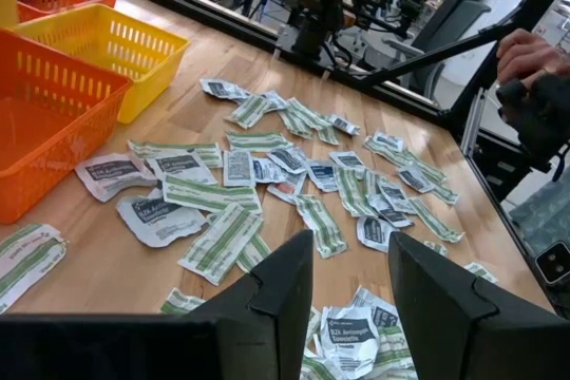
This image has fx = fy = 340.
Query: A gripper heading camera-right to come level with the green-striped adhesive bandage packet at (210, 257) halts here. Which error is this, overshot or stopped short?
Result: overshot
Query: If I flick the orange basket at (51, 95) sideways toward whichever left-or-right border of the image is farthest, does it go left or right?
Result: right
